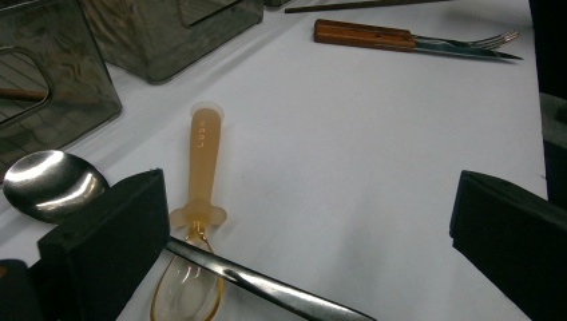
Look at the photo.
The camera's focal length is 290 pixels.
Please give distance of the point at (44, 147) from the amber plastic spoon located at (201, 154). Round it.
~3 in
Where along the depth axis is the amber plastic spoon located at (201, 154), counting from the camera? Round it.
~6 in
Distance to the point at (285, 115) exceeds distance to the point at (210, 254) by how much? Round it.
~3 in
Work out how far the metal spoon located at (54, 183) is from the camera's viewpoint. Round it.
~6 in
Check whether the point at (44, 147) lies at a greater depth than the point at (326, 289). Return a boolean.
true
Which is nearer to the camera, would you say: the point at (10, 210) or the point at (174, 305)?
the point at (174, 305)
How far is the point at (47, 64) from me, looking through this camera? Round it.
~6 in
